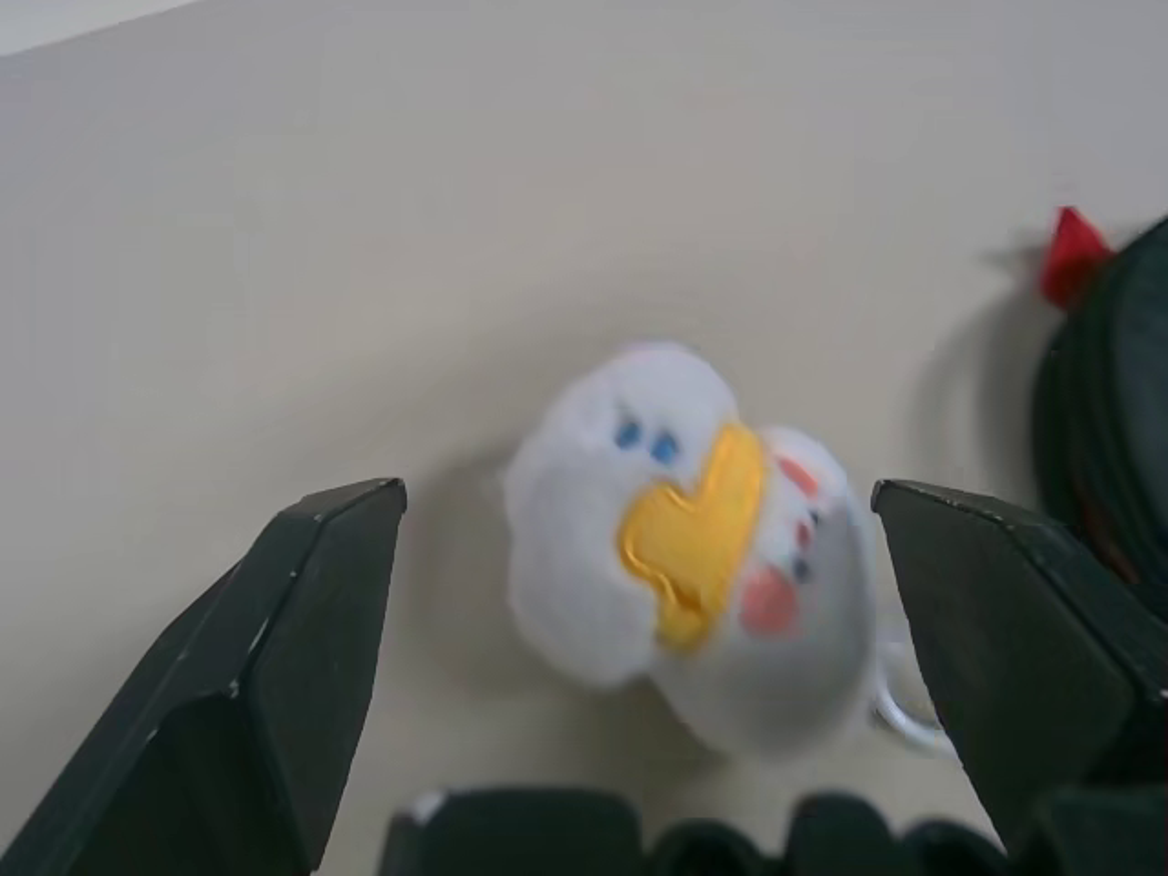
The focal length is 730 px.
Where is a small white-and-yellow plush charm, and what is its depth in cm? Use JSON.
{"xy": [687, 542], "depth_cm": 10.4}
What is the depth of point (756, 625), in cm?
10.3
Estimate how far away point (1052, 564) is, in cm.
7.0
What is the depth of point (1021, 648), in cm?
7.1
